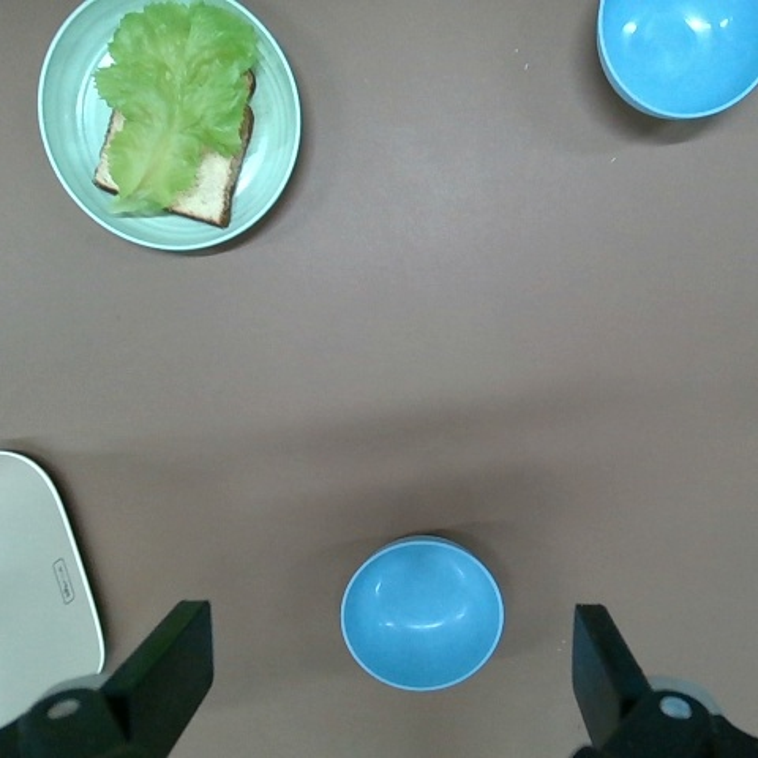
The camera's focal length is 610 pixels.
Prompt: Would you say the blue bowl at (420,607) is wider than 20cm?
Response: Nope

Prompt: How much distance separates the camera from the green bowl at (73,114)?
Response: Approximately 47.4cm

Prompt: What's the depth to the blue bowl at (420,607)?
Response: Approximately 54.4cm

